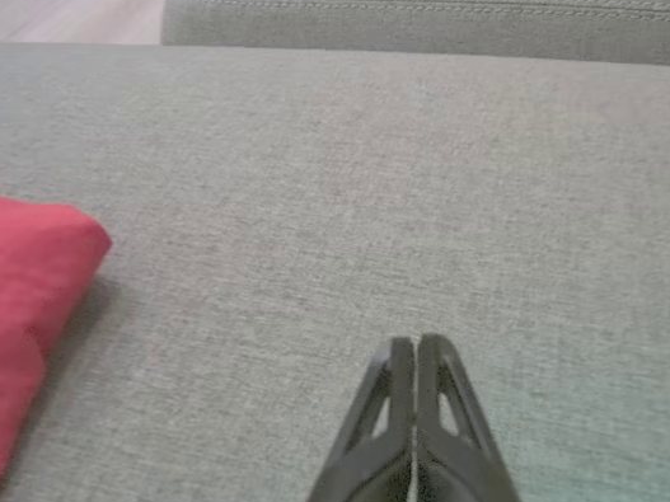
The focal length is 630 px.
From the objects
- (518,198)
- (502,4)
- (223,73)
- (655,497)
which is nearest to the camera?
(655,497)

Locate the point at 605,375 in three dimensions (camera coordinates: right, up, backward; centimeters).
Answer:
(6.6, -3.0, -14.5)

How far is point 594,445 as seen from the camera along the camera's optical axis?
132mm

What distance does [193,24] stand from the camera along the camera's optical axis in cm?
49.3

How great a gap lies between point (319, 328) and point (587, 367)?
0.070 meters

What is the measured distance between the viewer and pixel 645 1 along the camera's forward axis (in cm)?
37.8

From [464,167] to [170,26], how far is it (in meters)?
0.371

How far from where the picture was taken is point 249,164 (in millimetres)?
235

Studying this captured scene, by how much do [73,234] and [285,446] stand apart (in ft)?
0.259

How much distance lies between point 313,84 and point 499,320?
0.156 metres

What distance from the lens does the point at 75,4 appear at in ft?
4.545

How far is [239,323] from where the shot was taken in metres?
0.175

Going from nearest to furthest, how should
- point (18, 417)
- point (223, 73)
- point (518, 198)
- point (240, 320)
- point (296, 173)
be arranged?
point (18, 417) < point (240, 320) < point (518, 198) < point (296, 173) < point (223, 73)

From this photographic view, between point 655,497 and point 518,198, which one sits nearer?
point 655,497

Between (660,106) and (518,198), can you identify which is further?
(660,106)

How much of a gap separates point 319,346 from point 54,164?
0.145 m

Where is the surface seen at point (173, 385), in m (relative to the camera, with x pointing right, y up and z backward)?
(-0.041, -0.035, -0.163)

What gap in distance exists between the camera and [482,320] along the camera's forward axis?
163 mm

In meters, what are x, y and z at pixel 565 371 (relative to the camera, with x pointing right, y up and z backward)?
(0.057, -0.030, -0.148)

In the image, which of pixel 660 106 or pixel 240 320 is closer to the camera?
pixel 240 320

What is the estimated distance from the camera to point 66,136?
26.9cm

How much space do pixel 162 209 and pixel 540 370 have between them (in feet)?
0.447

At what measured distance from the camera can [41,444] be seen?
0.512ft
